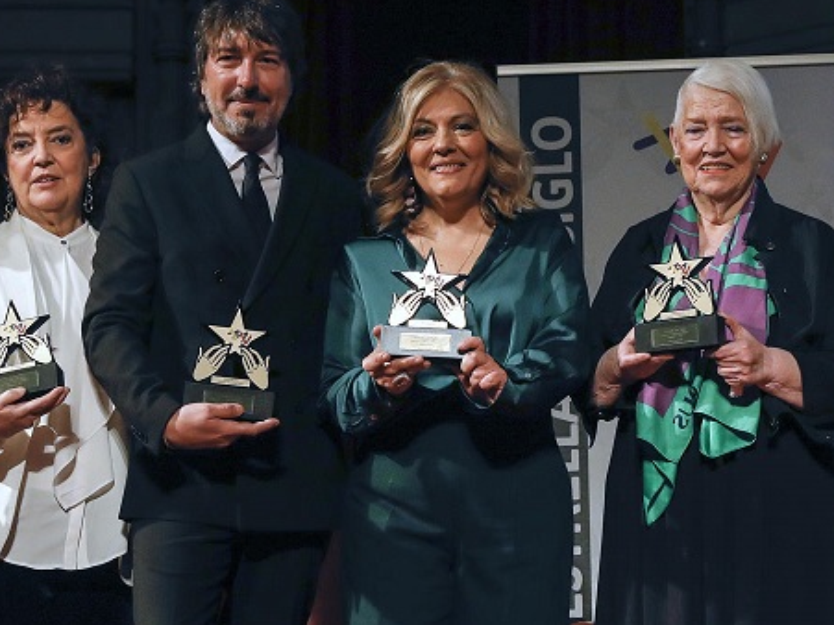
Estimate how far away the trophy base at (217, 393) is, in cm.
320.9
